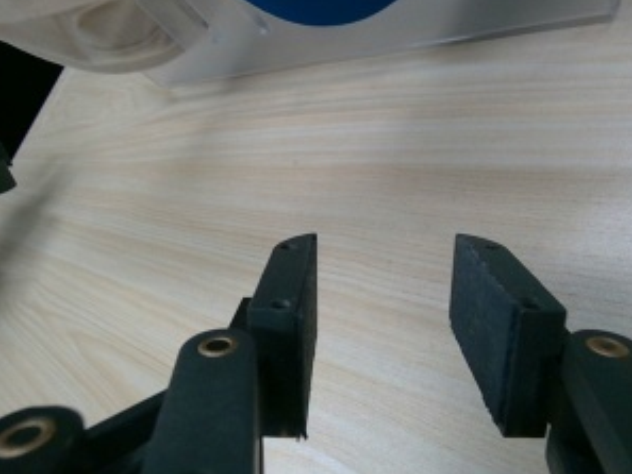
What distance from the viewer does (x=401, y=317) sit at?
0.16 meters

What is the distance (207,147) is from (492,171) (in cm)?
18.0

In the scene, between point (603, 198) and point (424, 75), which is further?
point (424, 75)

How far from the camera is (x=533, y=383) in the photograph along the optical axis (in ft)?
0.24

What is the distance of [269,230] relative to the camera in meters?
0.22

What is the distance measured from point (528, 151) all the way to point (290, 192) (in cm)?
10.8

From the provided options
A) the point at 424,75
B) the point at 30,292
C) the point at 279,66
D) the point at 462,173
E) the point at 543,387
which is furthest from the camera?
the point at 30,292

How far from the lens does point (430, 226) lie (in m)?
0.17

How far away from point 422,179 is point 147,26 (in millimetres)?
183

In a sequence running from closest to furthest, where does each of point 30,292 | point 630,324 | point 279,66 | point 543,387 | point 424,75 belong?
point 543,387 → point 630,324 → point 424,75 → point 279,66 → point 30,292

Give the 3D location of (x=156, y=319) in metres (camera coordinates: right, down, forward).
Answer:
(-0.082, 0.043, 0.245)

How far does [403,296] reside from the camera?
0.16 meters

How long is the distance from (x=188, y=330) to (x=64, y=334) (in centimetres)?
12.1

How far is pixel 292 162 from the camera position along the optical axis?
0.745ft

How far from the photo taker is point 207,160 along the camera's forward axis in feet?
0.91

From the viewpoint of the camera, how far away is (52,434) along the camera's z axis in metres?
0.06

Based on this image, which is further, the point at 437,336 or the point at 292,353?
the point at 437,336

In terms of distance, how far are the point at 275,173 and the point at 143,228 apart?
0.11 m

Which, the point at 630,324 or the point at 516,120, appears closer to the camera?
the point at 630,324

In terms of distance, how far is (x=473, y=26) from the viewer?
0.18 meters

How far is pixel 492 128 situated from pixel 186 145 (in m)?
0.20

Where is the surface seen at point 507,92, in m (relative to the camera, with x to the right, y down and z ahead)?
(0.071, -0.054, 0.167)

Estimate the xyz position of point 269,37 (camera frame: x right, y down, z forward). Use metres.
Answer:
(-0.023, -0.102, 0.238)
